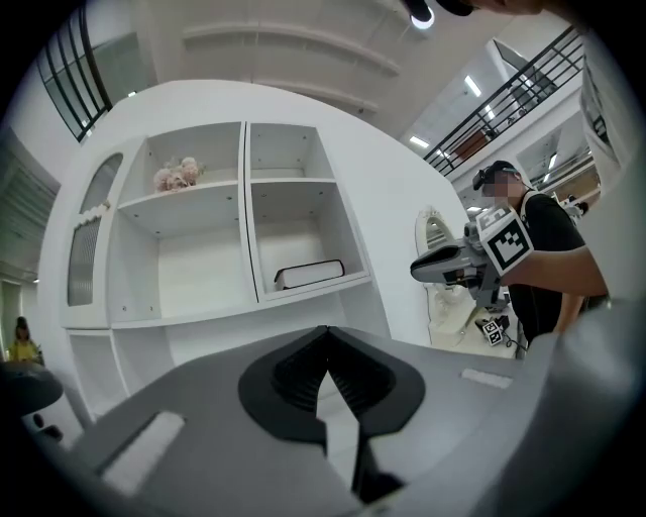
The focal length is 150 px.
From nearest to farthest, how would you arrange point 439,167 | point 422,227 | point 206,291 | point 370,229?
1. point 206,291
2. point 370,229
3. point 422,227
4. point 439,167

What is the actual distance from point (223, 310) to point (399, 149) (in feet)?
5.699

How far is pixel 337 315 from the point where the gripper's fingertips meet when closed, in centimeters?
50.4

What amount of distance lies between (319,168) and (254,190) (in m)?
0.274

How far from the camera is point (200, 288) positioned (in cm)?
43.4

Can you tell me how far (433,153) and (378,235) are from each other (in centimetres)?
424.1

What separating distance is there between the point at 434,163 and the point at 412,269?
4622 millimetres

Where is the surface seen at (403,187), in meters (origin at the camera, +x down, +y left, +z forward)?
(-0.519, -0.586, 0.998)

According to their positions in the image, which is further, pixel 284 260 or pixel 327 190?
pixel 284 260

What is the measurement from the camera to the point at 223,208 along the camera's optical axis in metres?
0.408

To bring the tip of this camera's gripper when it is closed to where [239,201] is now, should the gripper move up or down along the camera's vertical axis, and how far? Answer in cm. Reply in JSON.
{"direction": "up", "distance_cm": 19.0}

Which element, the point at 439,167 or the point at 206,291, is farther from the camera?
the point at 439,167

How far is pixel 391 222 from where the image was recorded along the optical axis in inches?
32.90

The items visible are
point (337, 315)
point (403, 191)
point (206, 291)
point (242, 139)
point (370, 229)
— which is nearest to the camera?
point (242, 139)

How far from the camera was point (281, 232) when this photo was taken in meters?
0.587

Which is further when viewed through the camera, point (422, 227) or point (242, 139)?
point (422, 227)

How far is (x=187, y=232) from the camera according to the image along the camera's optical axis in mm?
448

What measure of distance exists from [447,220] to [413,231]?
0.635 meters

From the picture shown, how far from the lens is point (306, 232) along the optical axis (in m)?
0.623

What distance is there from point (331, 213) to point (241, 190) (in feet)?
0.943

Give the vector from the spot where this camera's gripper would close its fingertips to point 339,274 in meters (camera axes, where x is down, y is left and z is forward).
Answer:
(-0.012, -0.030, 0.261)

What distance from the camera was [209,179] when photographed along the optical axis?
534mm

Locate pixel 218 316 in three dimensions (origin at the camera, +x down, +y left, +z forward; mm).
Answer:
(120, 213, 261)

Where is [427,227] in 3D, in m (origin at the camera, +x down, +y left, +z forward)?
(-0.211, -0.736, 0.956)

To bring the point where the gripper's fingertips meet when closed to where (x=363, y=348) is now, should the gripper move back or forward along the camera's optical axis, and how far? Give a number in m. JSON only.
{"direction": "back", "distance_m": 0.034}

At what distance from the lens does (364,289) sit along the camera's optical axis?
0.432 m

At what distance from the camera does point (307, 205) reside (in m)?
0.535
